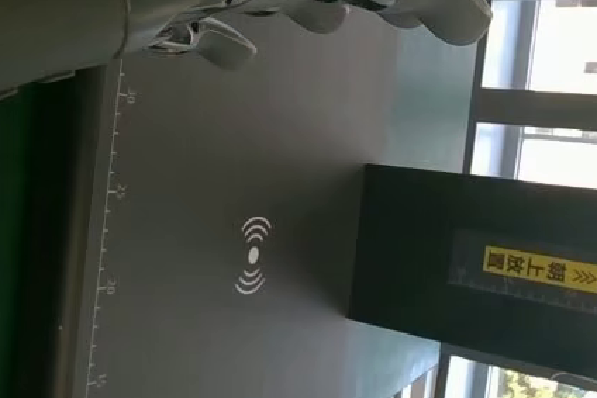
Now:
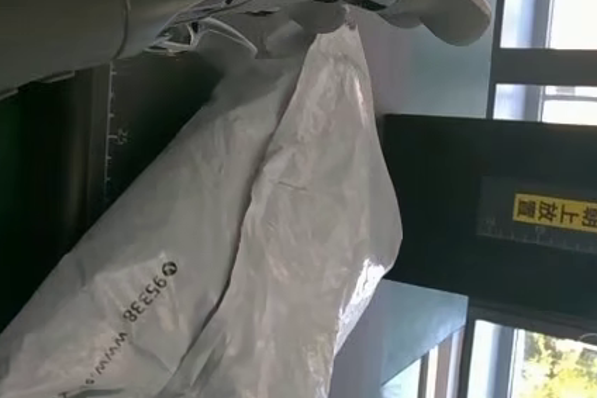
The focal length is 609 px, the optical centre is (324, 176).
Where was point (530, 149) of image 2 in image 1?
[501, 205]
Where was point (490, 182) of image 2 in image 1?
[463, 233]
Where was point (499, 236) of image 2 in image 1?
[469, 286]
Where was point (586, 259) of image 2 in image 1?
[550, 310]
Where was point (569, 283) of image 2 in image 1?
[534, 333]
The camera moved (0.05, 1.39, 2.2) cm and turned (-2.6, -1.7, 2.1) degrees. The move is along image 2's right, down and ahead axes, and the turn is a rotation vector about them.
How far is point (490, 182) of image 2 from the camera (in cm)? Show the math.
Same point in image 1: (463, 233)
Lens distortion: small
With the camera's turn undone = (463, 233) rotated by (2.6, 1.7, -2.1) degrees = (483, 200)
Parallax in y = 200 - 182 = 18 px
Pixels from centre = 200 - 176 = 24 px
Depth = (focal length · move down - pixels from centre · move ahead) / parallax = (609 · 1.39 - 24 · 2.2) / 18 = (846.51 - 52.8) / 18 = 793.71 / 18 = 44.1 cm
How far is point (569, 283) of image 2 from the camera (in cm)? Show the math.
Same point in image 1: (534, 333)
Lens distortion: small
With the camera's turn undone = (534, 333) rotated by (2.6, 1.7, -2.1) degrees = (557, 297)
Parallax in y = 297 - 283 = 14 px
Pixels from centre = 297 - 176 = 121 px
Depth = (focal length · move down - pixels from centre · move ahead) / parallax = (609 · 1.39 - 121 · 2.2) / 14 = (846.51 - 266.2) / 14 = 580.31 / 14 = 41.5 cm
